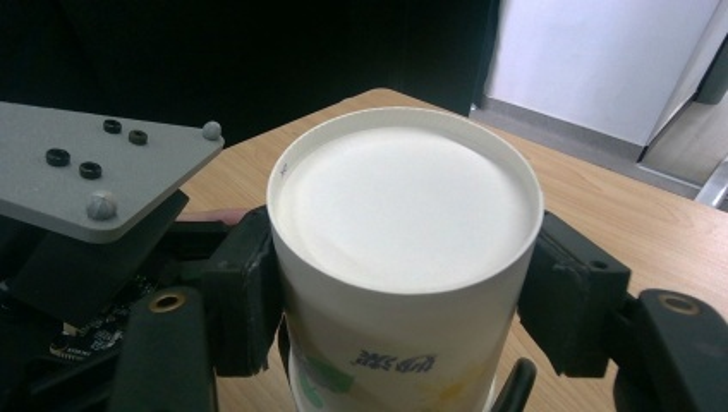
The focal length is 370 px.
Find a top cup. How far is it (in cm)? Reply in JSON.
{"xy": [404, 249], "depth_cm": 7.0}
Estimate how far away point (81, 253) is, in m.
0.09
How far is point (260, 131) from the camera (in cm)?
130.9
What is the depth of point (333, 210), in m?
0.08
